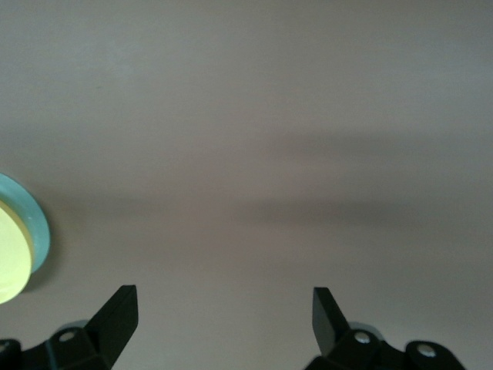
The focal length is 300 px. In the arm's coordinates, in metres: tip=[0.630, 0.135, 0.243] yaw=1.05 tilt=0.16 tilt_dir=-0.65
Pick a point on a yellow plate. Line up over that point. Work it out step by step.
Yellow plate: pixel (11, 257)
Where the gripper would land: (242, 182)
Gap right in the picture: about -0.302 m
Gap up in the picture: about -0.090 m
Picture right, in the arm's axes = (cos(yaw), sin(yaw)) = (cos(1.05), sin(1.05)) = (0.498, 0.867)
Picture up, in the arm's axes = (-sin(yaw), cos(yaw)) = (-0.867, 0.498)
Move = gap right * picture right + gap up * picture up = -0.302 * (0.498, 0.867) + (-0.090) * (-0.867, 0.498) = (-0.072, -0.307) m
Target = tip + move = (0.630, 0.135) + (-0.072, -0.307) = (0.558, -0.172) m
Distance to move = sqrt((-0.072)^2 + (-0.307)^2) = 0.315 m
Lined up before moving (within 0.02 m)? 0.315 >= 0.02, so no
